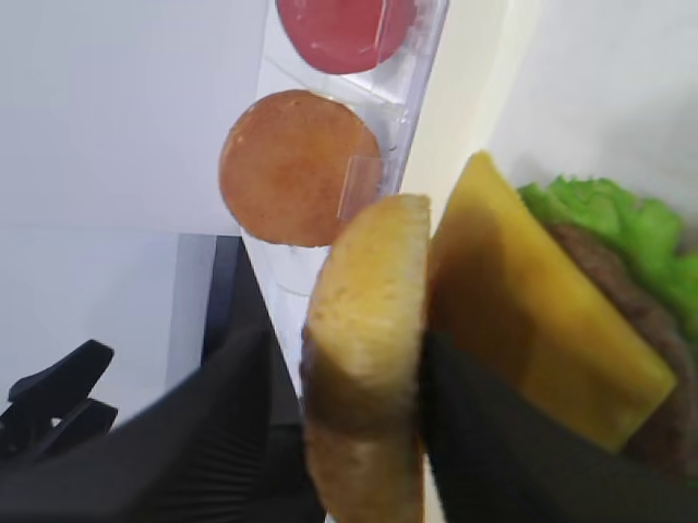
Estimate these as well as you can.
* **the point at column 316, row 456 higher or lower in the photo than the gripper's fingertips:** lower
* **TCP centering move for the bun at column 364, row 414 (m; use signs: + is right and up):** [0.003, -0.004]
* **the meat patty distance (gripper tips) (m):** 0.063
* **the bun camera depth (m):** 0.109
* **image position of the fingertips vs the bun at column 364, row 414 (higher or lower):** higher
